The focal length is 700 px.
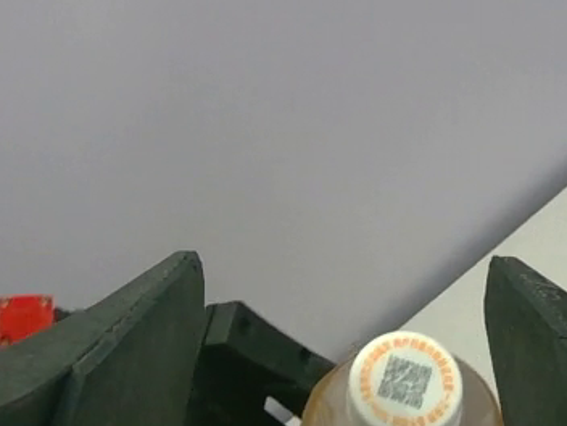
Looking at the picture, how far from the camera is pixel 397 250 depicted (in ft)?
2.67

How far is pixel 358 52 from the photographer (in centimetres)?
68.3

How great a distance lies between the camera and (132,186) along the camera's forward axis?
2.045 feet

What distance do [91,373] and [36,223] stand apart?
21.14 inches

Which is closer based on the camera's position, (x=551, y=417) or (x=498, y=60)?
(x=551, y=417)

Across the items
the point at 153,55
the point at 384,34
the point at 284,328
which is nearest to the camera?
the point at 153,55

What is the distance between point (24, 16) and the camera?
530mm

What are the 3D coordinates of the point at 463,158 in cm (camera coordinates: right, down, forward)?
(21.4, -6.4, 81.1)

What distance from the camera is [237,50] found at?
2.033 feet

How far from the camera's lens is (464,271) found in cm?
88.6

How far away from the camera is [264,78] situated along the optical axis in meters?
0.64

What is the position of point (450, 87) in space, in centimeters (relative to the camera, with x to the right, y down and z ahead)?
(18.6, -13.9, 75.7)

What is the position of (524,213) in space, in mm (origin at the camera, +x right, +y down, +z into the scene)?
(321, 1, 904)

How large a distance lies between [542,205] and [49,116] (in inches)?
25.23

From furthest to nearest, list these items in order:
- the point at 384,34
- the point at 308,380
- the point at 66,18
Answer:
the point at 384,34
the point at 66,18
the point at 308,380

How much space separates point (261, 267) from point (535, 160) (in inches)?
15.69

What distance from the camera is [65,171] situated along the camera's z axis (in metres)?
0.59

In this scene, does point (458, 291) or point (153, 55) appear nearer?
point (153, 55)

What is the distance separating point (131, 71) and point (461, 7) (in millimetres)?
359

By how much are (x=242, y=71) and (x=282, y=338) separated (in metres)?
0.37

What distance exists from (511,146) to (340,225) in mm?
255

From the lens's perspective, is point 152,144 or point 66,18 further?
point 152,144

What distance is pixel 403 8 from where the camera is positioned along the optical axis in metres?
0.69
